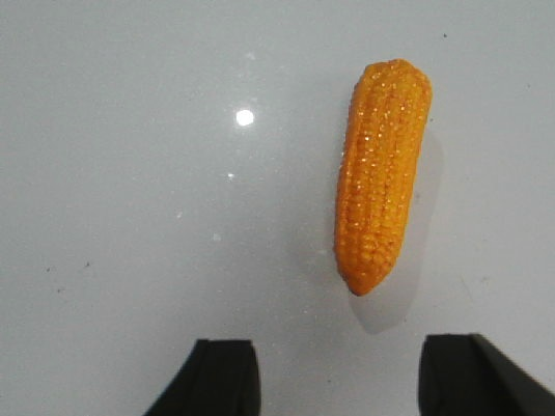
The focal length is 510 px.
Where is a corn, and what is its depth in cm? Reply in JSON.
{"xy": [392, 93], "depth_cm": 28.2}
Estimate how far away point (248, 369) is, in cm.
9.9
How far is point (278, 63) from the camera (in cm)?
34.5
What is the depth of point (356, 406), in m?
0.276
